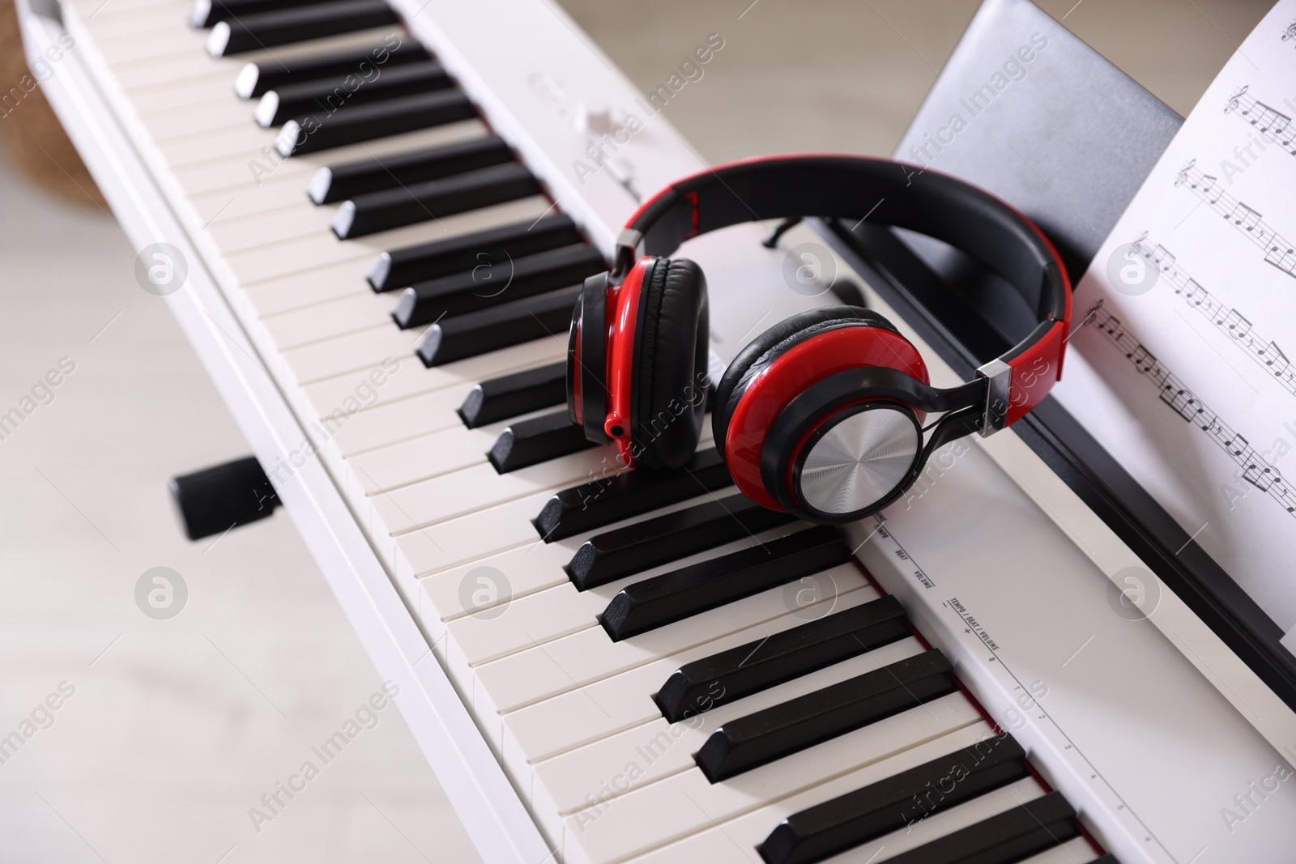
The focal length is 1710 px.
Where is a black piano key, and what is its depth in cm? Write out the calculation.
Location: (823, 715)
Edges: (699, 762), (952, 669)
Size in pixels = √((952 − 699)² + (762 − 669)²) = 270 px
Real size ≈ 8.6 cm
Depth = focal length × real size ÷ size in pixels = 1710 × 8.6 ÷ 270 = 54.5 cm
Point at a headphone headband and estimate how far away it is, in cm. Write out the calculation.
Location: (893, 210)
Edges: (684, 179), (1068, 307)
Size in pixels = √((1068 − 684)² + (307 − 179)²) = 405 px
Real size ≈ 15.4 cm
Depth = focal length × real size ÷ size in pixels = 1710 × 15.4 ÷ 405 = 65.0 cm
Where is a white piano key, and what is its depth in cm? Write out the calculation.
Location: (679, 738)
Edges: (531, 797), (920, 645)
Size in pixels = √((920 − 531)² + (797 − 645)²) = 418 px
Real size ≈ 13.0 cm
Depth = focal length × real size ÷ size in pixels = 1710 × 13.0 ÷ 418 = 53.2 cm
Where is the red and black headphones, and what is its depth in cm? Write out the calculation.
Location: (812, 362)
Edges: (570, 365), (1068, 315)
Size in pixels = √((1068 − 570)² + (365 − 315)²) = 501 px
Real size ≈ 16.5 cm
Depth = focal length × real size ÷ size in pixels = 1710 × 16.5 ÷ 501 = 56.3 cm
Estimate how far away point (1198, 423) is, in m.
0.58
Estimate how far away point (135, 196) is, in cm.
71.9
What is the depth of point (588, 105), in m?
0.72
